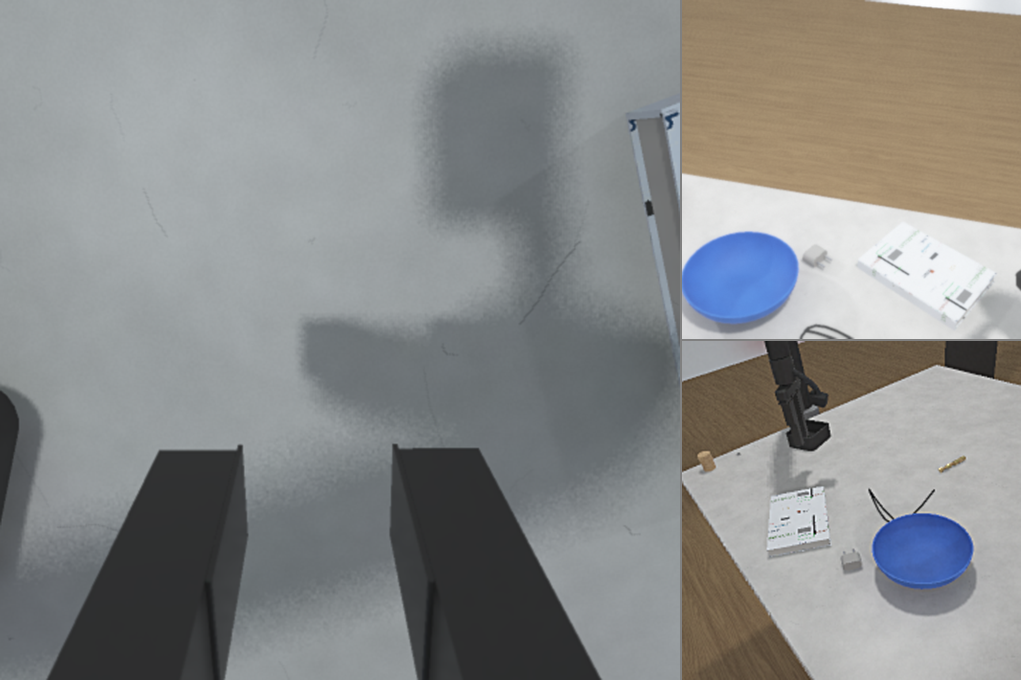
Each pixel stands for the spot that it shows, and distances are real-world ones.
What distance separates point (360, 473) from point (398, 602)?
59mm

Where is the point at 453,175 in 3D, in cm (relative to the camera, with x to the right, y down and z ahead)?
(3.4, -5.0, 18.0)

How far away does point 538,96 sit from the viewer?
0.175 meters

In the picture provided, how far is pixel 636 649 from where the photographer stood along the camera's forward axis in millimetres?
242

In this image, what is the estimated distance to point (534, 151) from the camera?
17.9 cm

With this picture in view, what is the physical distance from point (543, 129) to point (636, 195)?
0.036 meters

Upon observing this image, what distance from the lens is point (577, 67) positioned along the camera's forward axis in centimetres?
17.3

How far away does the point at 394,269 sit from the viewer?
189 millimetres

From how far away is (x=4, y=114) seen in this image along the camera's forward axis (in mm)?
168

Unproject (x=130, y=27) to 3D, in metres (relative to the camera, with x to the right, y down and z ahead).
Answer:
(-0.060, -0.089, 0.163)

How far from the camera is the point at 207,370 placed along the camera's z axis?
196 millimetres

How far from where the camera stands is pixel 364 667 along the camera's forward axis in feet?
0.786

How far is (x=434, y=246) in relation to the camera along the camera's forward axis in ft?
0.613

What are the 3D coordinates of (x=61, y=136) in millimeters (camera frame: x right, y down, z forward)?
(-84, -62, 171)
